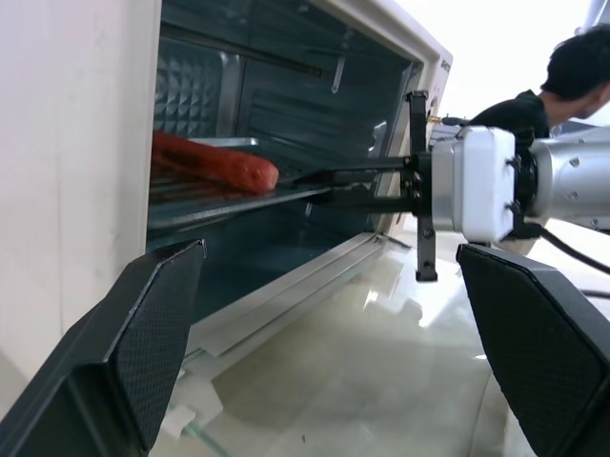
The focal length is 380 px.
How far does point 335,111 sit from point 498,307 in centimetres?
34.1

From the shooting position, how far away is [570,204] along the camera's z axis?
20.1 cm

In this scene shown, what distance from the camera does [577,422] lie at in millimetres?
60

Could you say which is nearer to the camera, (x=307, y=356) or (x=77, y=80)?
(x=77, y=80)

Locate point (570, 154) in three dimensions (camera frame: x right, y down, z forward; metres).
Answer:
(0.143, -0.041, 0.200)

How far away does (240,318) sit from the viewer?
205mm

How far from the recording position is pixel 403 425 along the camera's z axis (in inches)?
8.04

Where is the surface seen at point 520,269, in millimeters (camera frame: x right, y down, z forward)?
(45, 8, 78)

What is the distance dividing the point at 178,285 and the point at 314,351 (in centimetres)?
17.7

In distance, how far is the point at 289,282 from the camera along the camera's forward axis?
25.6 cm

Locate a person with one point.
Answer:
[571,75]

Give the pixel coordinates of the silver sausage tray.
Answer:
(237,195)

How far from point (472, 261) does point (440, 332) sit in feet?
0.694

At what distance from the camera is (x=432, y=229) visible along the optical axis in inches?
9.23

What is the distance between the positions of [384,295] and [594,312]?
0.259 meters

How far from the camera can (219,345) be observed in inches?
7.12

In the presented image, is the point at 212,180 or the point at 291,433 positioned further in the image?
the point at 212,180

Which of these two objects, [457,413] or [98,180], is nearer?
[98,180]

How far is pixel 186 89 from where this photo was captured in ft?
1.320
